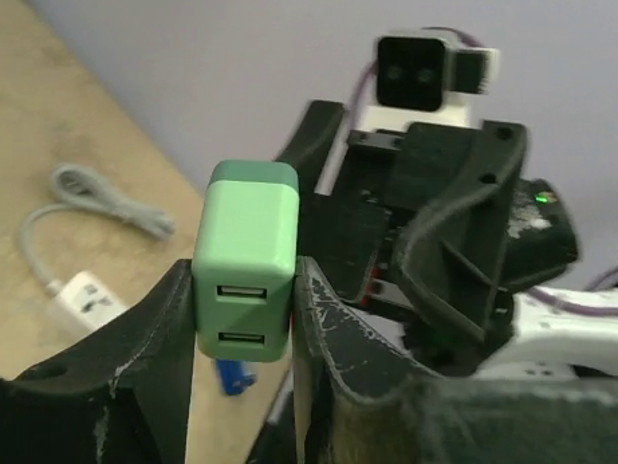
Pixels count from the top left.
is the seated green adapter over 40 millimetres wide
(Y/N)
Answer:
N
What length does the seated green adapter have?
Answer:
My estimate is 56 millimetres.
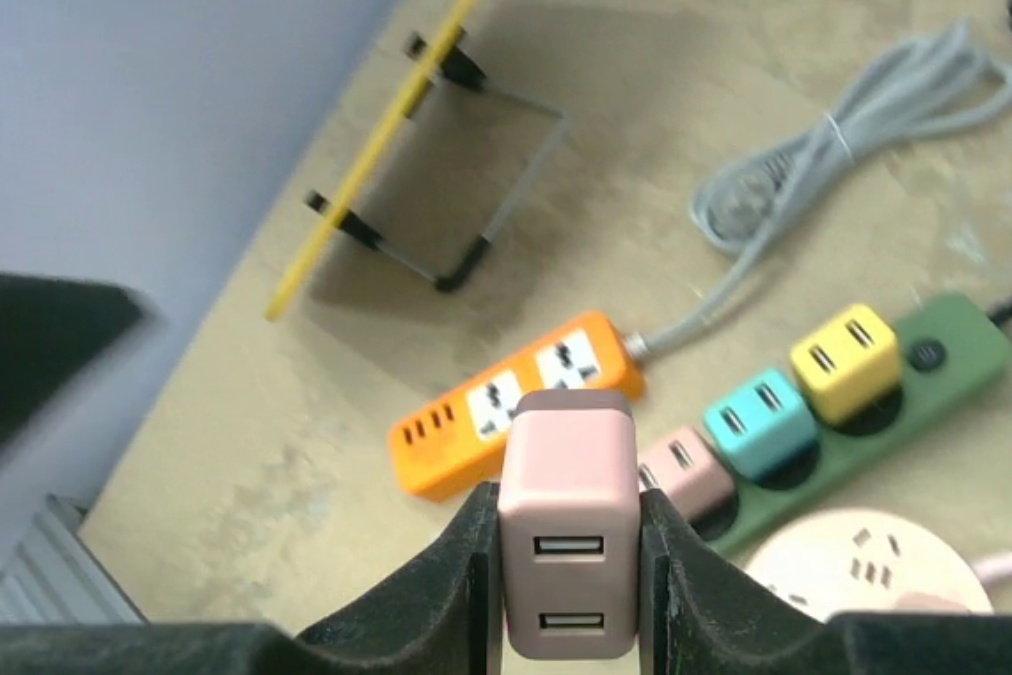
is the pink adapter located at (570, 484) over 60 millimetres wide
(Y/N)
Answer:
N
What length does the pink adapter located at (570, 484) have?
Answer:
My estimate is 55 millimetres.
